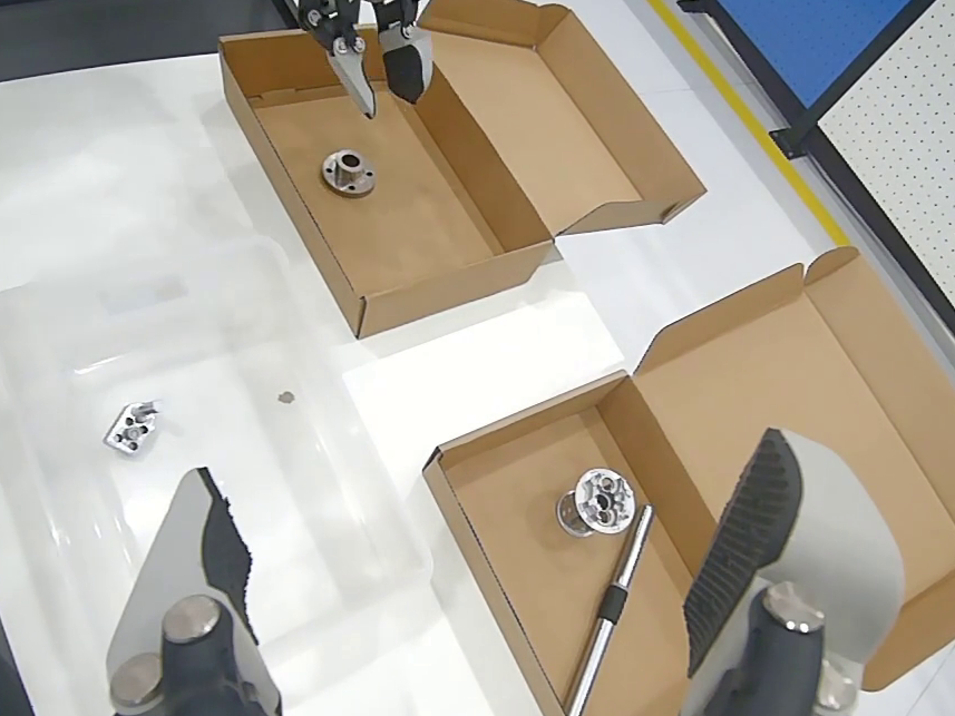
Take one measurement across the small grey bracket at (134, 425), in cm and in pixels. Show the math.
Real size ≈ 4.4 cm
Opposite edges: (118, 451), (151, 401)
Apparent size = √((151 - 118)² + (451 - 401)²) = 60 px
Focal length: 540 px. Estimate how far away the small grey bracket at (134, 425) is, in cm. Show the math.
Distance from the camera = focal length · real size / apparent size = 540 · 4.4 / 60 = 39.6 cm
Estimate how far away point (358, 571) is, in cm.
43.4
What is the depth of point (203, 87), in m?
0.537
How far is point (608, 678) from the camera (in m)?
0.462
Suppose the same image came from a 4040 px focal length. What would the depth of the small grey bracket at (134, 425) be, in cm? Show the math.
Distance from the camera = focal length · real size / apparent size = 4040 · 4.4 / 60 = 296.3 cm
